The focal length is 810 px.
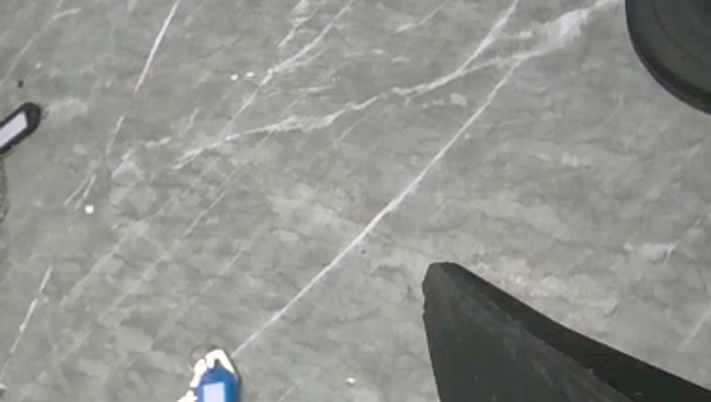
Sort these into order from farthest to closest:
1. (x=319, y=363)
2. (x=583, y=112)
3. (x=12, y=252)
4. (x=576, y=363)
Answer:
1. (x=12, y=252)
2. (x=319, y=363)
3. (x=583, y=112)
4. (x=576, y=363)

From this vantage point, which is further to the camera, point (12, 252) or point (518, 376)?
point (12, 252)

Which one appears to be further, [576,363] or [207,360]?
[207,360]

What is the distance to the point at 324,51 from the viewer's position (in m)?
0.42

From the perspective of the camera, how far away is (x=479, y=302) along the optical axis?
12.4 centimetres

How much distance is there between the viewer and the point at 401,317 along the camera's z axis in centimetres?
36.8

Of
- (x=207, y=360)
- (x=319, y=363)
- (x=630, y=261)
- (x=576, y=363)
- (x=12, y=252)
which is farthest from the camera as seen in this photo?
(x=12, y=252)

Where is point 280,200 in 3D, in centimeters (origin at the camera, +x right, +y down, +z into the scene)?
(-3.9, -0.1, 41.3)

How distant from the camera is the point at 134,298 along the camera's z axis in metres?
0.44

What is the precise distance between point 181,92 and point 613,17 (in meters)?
0.23

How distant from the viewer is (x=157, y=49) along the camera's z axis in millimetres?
480

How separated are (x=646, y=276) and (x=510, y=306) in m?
0.23

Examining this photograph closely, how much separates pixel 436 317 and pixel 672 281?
0.677ft

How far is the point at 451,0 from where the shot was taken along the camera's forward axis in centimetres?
39.7

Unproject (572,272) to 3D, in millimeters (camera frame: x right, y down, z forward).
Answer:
(84, 28, 342)

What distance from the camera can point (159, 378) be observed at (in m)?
0.42

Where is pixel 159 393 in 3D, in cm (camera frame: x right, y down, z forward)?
(-10.4, 10.2, 41.7)

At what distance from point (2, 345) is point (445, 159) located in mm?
299

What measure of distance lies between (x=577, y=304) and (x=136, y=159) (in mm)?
259

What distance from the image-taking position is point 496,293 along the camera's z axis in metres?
0.13

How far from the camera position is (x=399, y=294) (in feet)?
1.22

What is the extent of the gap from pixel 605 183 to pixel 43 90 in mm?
363

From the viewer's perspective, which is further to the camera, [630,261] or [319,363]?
[319,363]
